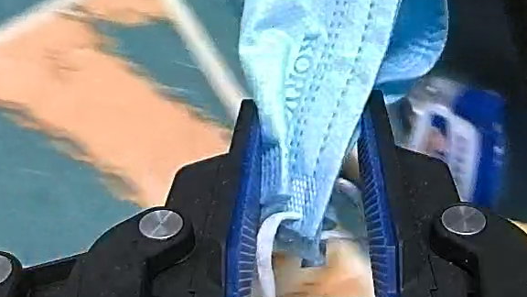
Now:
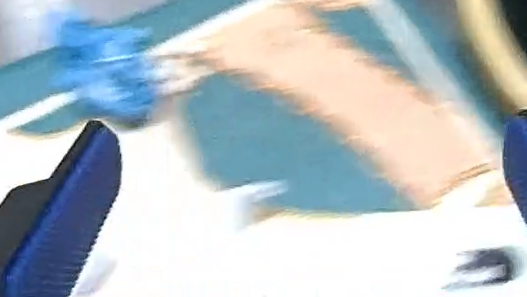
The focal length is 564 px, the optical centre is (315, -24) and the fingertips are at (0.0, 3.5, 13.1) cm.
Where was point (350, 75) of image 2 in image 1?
[143, 111]
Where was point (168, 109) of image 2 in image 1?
out of view
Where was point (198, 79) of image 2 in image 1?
out of view
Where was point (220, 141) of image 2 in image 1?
out of view
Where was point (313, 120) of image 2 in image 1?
[92, 170]
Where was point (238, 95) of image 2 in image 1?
[8, 136]
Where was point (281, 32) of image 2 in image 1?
[64, 52]
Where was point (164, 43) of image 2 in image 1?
out of view
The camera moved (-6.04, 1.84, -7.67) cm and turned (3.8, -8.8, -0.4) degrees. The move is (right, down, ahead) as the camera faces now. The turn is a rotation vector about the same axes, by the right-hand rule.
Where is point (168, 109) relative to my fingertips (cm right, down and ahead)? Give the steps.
In image 1: out of view, so can't triangulate
Depth ≈ 30.2 cm
Right of the camera ≈ -8.2 cm
Down from the camera ≈ 7.4 cm
From the fingertips = (right, down, depth) − fingertips = (-8.2, 7.4, 30.2) − (0.0, 3.5, 13.1) = (-8.2, 3.9, 17.1) cm
Between the fingers? no
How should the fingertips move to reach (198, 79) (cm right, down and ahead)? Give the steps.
In image 1: out of view, so can't triangulate
Depth ≈ 31.4 cm
Right of the camera ≈ -6.7 cm
Down from the camera ≈ 5.9 cm
From the fingertips = (right, down, depth) − fingertips = (-6.7, 5.9, 31.4) − (0.0, 3.5, 13.1) = (-6.7, 2.4, 18.3) cm
Between the fingers? no
